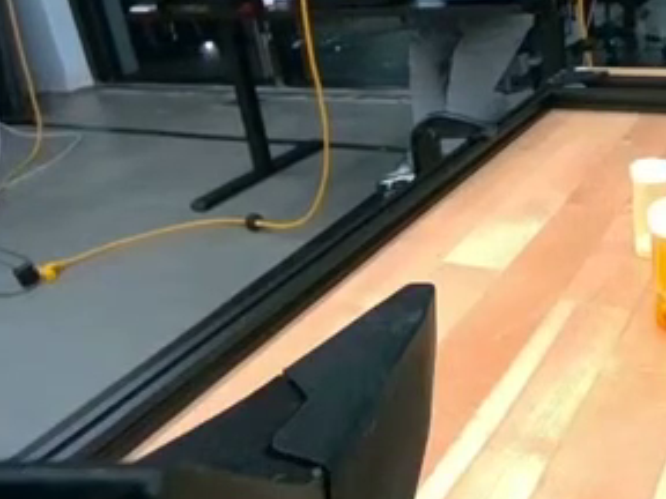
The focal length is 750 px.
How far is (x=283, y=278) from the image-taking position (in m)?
0.492

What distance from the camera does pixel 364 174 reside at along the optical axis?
3147 millimetres

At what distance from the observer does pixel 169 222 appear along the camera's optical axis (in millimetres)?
3059

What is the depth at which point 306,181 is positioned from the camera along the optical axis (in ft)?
10.499

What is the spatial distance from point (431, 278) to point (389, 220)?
90 mm

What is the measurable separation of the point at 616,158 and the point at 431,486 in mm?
401

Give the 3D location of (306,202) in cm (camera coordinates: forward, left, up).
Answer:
(301.2, 8.9, 18.8)

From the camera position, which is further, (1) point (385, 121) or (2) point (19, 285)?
(1) point (385, 121)

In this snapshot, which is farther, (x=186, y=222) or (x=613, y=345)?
(x=186, y=222)

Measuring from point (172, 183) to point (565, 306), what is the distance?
3.174 m

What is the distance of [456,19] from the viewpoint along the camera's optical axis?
7.636 feet

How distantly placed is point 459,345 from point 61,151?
4.087m

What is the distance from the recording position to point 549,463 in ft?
1.044

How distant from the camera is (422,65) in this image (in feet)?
8.721

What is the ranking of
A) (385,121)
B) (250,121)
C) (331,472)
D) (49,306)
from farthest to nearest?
(385,121) > (250,121) > (49,306) > (331,472)

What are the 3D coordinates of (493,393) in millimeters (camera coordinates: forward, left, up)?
(369, -80, -72)

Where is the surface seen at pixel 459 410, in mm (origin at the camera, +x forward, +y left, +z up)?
(364, -62, -78)

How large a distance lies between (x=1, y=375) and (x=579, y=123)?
194.2cm

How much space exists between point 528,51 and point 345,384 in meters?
2.556

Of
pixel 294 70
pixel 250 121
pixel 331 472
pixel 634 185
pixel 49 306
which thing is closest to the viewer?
pixel 331 472

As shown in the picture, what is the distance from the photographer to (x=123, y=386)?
0.411 meters

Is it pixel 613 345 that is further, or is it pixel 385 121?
pixel 385 121

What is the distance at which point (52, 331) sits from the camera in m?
2.429
